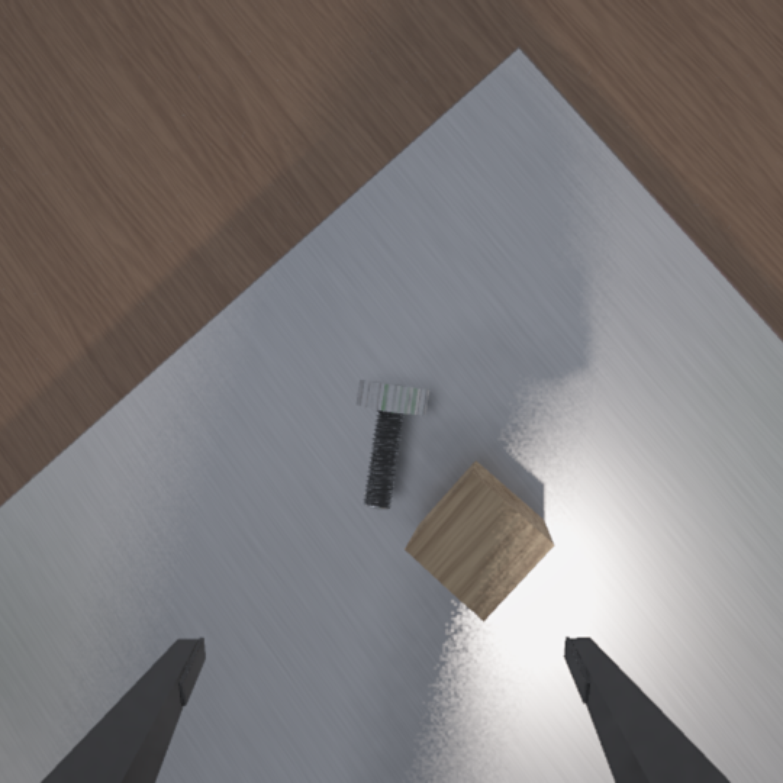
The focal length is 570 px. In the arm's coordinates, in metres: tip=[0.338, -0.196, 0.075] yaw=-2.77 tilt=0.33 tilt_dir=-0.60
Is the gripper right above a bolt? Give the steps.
Bolt: at (387, 434)
Spot straight below the gripper: (432, 536)
Error right in the image ≈ -0.026 m
Error up in the image ≈ 0.048 m
Image right, in the arm's axes = (cos(yaw), sin(yaw)) = (cos(-2.77), sin(-2.77)) = (-0.932, -0.363)
Image up, in the arm's axes = (-sin(yaw), cos(yaw)) = (0.363, -0.932)
Move = error right * image right + error up * image up = -0.026 * (-0.932, -0.363) + 0.048 * (0.363, -0.932) = (0.042, -0.035) m
Target = tip + move = (0.338, -0.196) + (0.042, -0.035) = (0.380, -0.231) m
Distance to move = sqrt(0.042^2 + (-0.035)^2) = 0.055 m
Lined up (within 0.02 m)? 0.055 >= 0.02, so no
